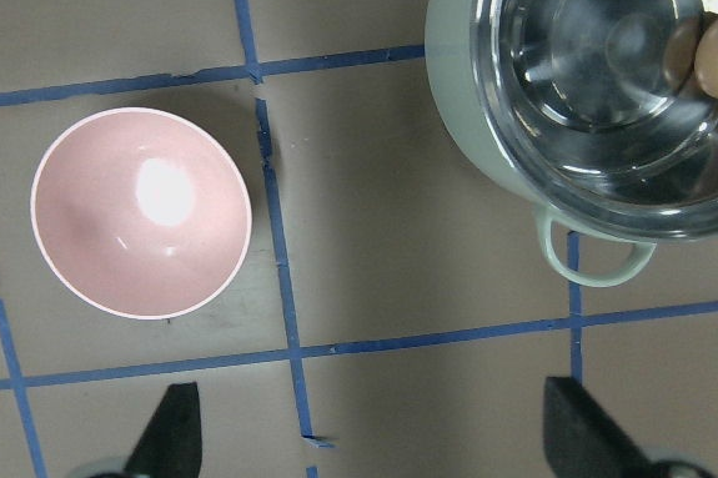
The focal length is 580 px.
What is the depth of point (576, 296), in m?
0.49
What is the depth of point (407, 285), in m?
0.48
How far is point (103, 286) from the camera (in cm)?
40.8
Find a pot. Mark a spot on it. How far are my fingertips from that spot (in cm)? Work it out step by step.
Where the fingertips would meet: pixel (367, 397), depth ≈ 16.0 cm
Pot: pixel (573, 1), depth ≈ 39.7 cm
Ahead = object depth - fingertip depth = 39.7 - 16.0 = 23.7 cm
Right of the fingertips ≈ 15.9 cm
Down from the fingertips ≈ -18.6 cm
Straight-line distance = √(ahead² + right² + down²) = √(23.7² + 15.9² + (-18.6)²) = 34.1 cm
